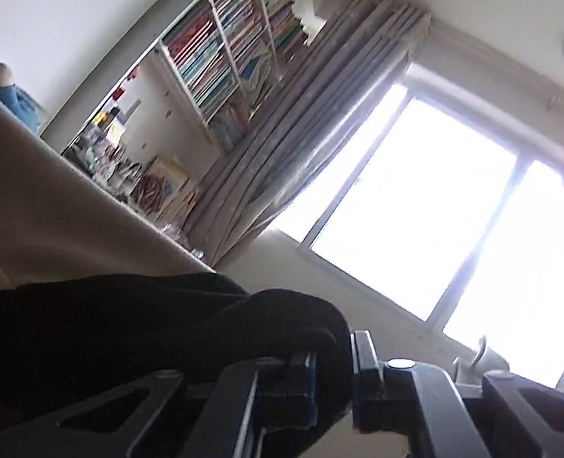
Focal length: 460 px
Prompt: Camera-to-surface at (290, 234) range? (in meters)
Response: Around 2.49 m

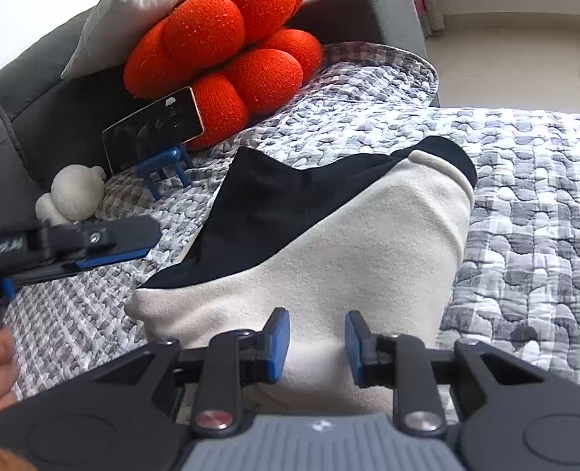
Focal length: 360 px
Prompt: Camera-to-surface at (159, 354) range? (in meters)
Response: Around 0.08 m

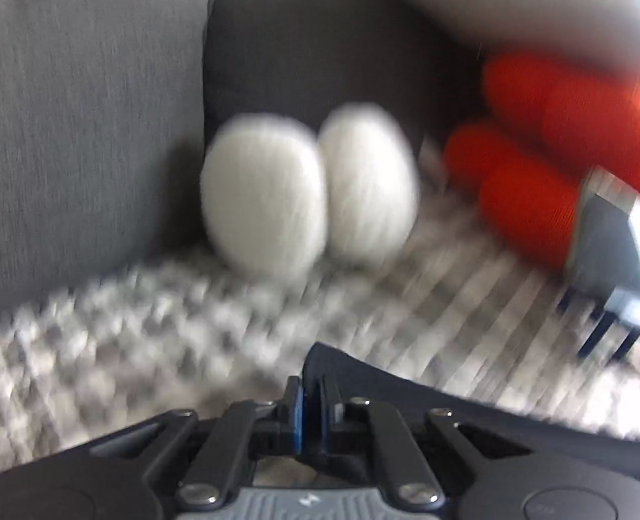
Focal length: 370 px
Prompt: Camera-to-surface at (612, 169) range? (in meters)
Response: Around 0.28 m

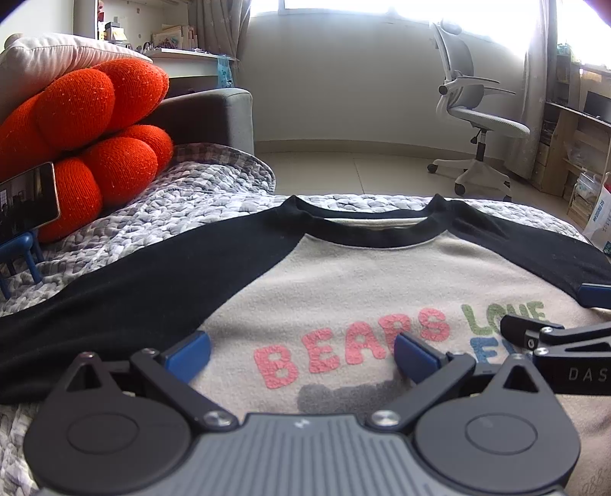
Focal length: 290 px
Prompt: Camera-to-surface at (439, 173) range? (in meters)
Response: Around 1.66 m

